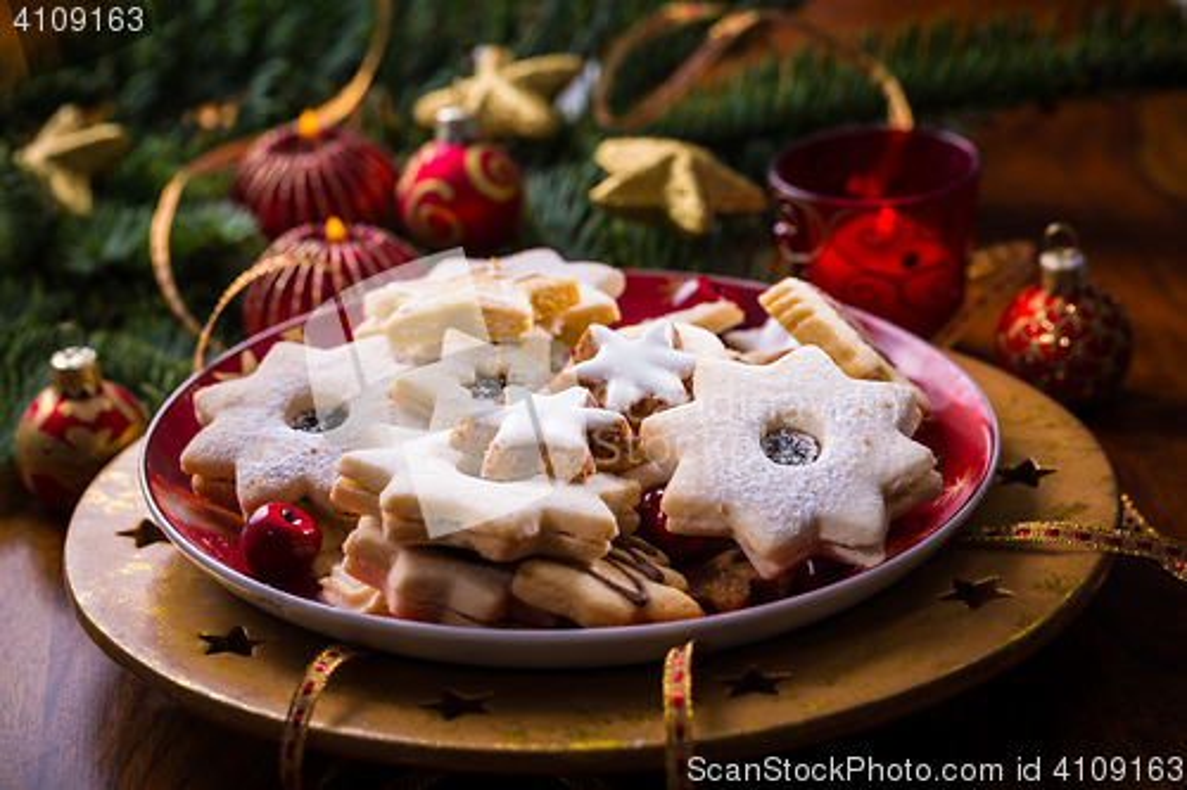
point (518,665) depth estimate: 20in
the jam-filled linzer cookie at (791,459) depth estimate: 21in
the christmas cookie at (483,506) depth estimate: 20in
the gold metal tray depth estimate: 19in
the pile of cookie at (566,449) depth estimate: 20in
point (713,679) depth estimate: 20in
